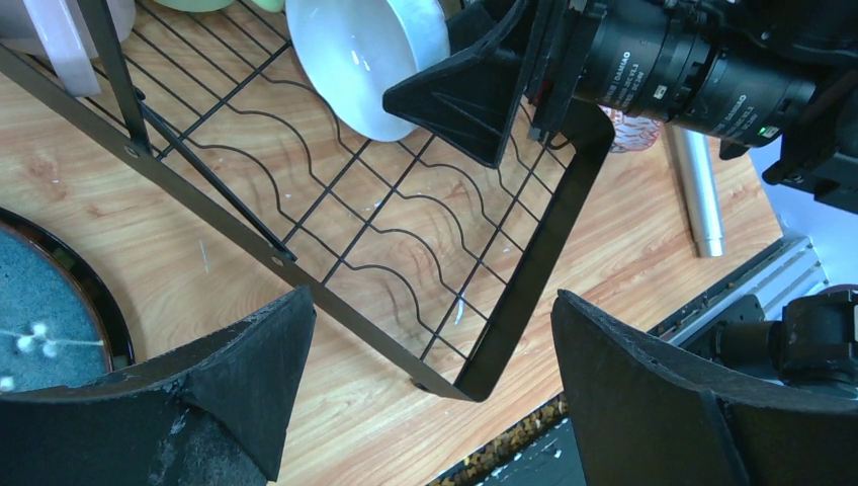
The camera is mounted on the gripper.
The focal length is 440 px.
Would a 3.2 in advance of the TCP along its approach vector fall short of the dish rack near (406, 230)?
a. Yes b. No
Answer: a
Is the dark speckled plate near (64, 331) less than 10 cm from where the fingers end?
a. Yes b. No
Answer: b
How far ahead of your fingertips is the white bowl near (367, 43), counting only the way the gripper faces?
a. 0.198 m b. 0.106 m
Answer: a
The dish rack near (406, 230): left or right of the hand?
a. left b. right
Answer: a
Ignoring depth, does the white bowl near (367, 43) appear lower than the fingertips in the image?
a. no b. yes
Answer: a
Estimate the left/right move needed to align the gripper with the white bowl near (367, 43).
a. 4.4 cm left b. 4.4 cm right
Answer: a
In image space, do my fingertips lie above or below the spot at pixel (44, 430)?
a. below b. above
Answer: b
